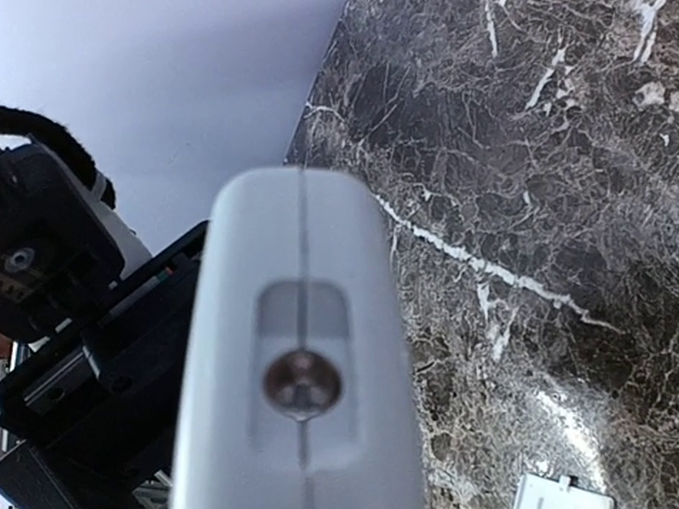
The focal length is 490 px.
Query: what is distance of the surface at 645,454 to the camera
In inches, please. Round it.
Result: 6 in
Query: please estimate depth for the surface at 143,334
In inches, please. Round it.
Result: 5 in
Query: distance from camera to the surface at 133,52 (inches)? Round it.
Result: 23 in
